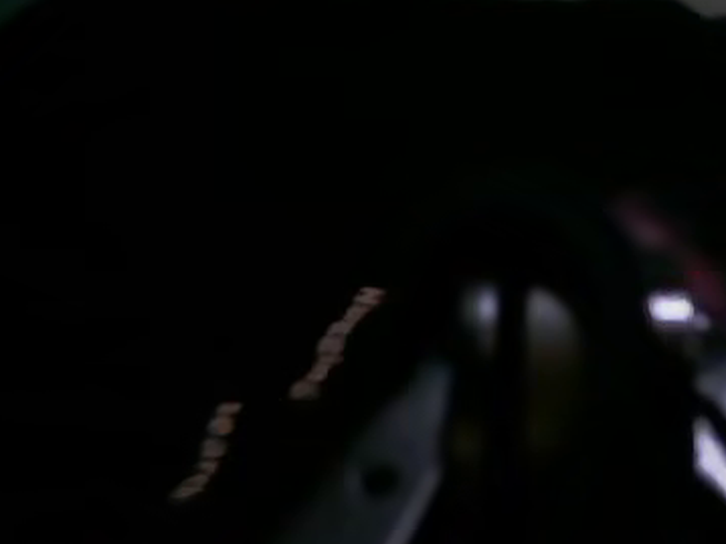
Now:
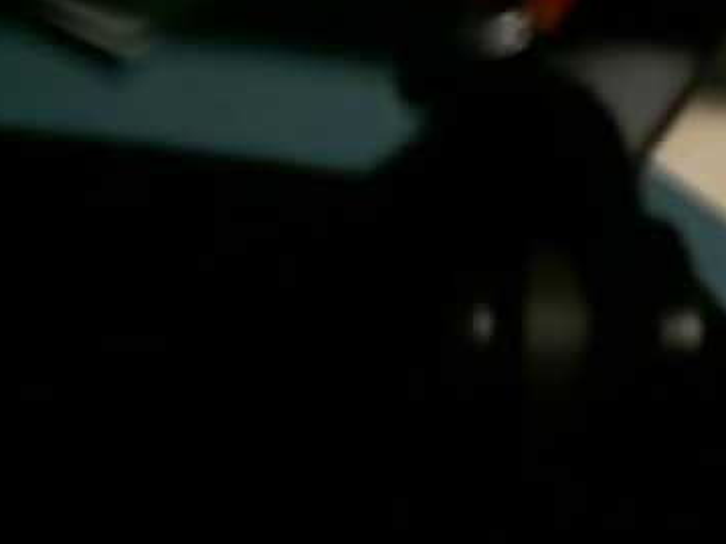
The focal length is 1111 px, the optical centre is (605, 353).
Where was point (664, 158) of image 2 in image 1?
out of view
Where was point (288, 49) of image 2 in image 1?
out of view
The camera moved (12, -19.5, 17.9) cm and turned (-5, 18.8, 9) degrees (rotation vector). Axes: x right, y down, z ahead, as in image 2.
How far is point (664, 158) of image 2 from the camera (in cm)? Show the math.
Same point in image 1: out of view, so can't triangulate
Estimated depth ≈ 30.4 cm
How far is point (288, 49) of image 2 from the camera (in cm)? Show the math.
Same point in image 1: out of view, so can't triangulate
Estimated depth ≈ 31.6 cm
